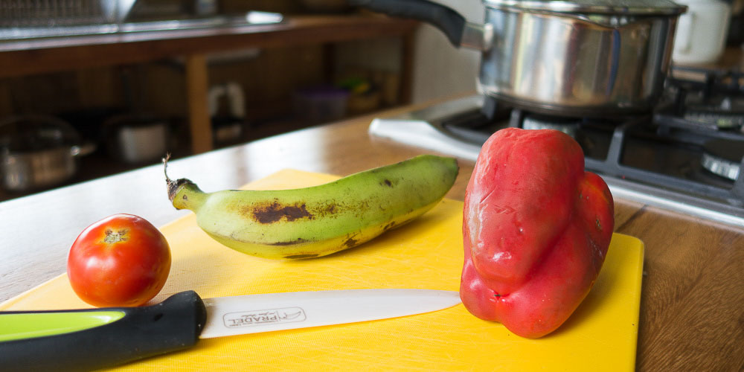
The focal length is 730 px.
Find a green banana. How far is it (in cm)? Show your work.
Pixel: (318, 208)
Edges: (198, 224), (448, 190)
Size in pixels = √((448 - 198)² + (224 - 190)²) = 252 px
True size ≈ 15.8 cm
Depth = focal length · true size / size in pixels = 730 · 15.8 / 252 = 45.8 cm
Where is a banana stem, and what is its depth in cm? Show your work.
Pixel: (182, 190)
Edges: (163, 158), (197, 208)
Size in pixels = √((197 - 163)² + (208 - 158)²) = 60 px
True size ≈ 3.8 cm
Depth = focal length · true size / size in pixels = 730 · 3.8 / 60 = 46.2 cm
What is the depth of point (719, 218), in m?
0.523
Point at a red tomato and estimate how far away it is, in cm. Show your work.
Pixel: (119, 262)
Edges: (68, 277), (169, 247)
Size in pixels = √((169 - 68)² + (277 - 247)²) = 105 px
True size ≈ 5.8 cm
Depth = focal length · true size / size in pixels = 730 · 5.8 / 105 = 40.3 cm
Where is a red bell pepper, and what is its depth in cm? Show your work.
Pixel: (533, 231)
Edges: (522, 335), (543, 129)
Size in pixels = √((543 - 522)² + (335 - 129)²) = 207 px
True size ≈ 10.9 cm
Depth = focal length · true size / size in pixels = 730 · 10.9 / 207 = 38.4 cm
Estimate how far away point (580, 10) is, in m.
0.560
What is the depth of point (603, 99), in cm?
59.1
